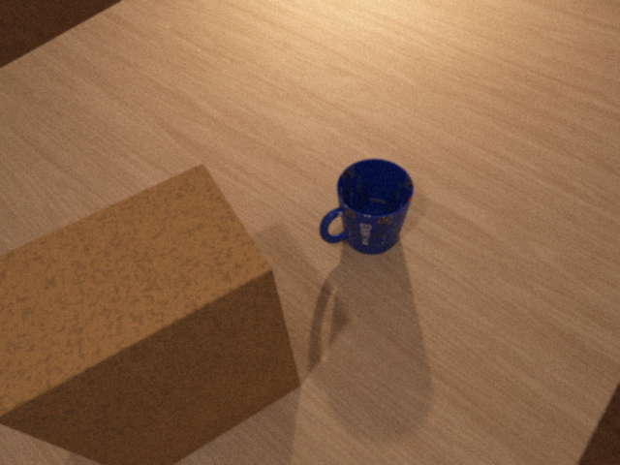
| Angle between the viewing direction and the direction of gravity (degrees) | 35 deg |
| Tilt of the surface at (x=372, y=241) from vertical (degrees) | 6 deg |
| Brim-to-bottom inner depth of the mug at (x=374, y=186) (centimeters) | 7.8 cm |
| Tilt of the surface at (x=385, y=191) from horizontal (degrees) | 84 deg |
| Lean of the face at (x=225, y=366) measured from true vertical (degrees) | 0 deg |
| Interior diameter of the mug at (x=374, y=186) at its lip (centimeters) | 7.7 cm |
